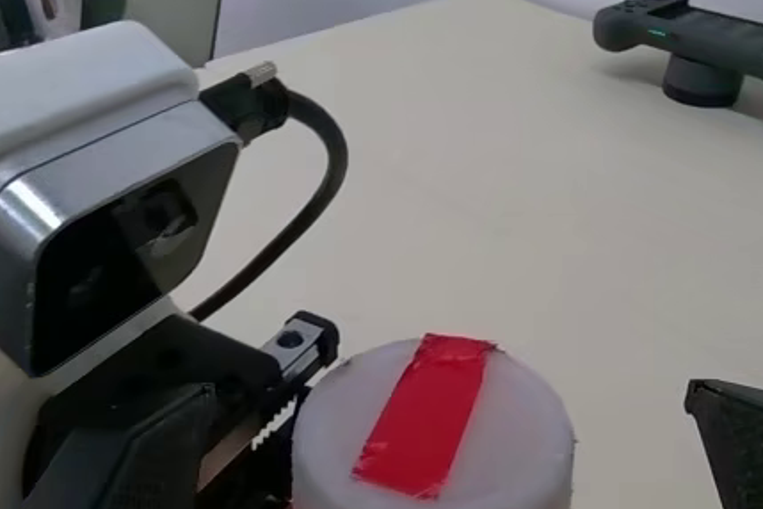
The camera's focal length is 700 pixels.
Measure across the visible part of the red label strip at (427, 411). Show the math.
Real size ≈ 1.2 cm
Endpoints: (391, 397), (465, 427)
Apparent size = √((465 - 391)² + (427 - 397)²) = 80 px
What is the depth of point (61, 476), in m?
0.07
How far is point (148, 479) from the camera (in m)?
0.08
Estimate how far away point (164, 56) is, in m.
0.11
